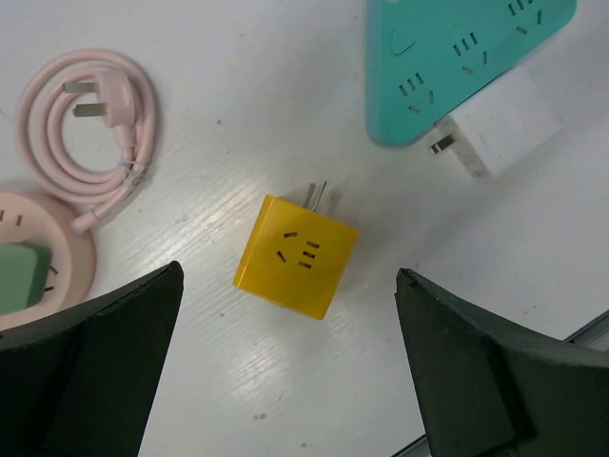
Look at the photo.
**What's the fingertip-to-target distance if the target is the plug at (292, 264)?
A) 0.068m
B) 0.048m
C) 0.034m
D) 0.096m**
A)

